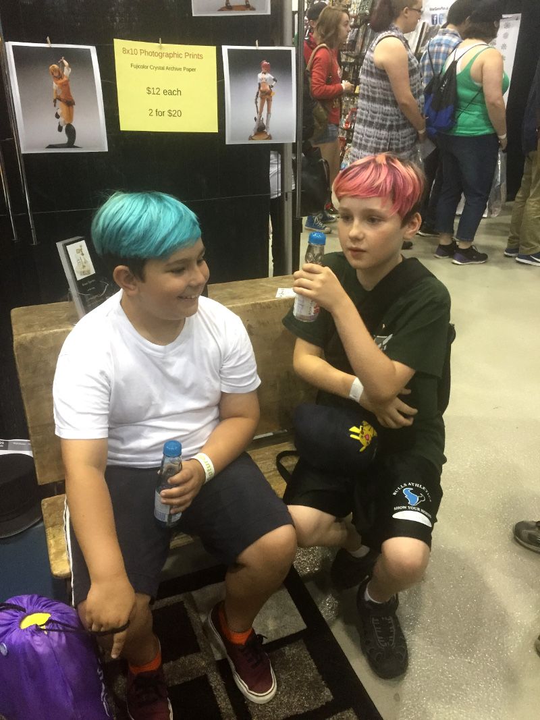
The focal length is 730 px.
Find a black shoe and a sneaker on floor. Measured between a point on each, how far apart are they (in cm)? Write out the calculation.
Black shoe: at (381, 635), depth ~ 165.3 cm
Sneaker on floor: at (246, 662), depth ~ 157.4 cm
Difference in the image plane ~ 30.5 cm
Depth difference = 165.3 - 157.4 = 7.9 cm
Total distance = sqrt(difference in the image plane**2 + depth difference**2) = sqrt(30.5**2 + 7.9**2) = 31.5 cm
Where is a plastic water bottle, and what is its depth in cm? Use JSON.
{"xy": [163, 484], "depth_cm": 145.0}
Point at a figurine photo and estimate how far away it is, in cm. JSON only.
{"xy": [56, 97], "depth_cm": 170.8}
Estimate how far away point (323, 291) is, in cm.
152.8
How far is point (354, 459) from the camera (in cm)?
155.9
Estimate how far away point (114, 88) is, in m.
1.785
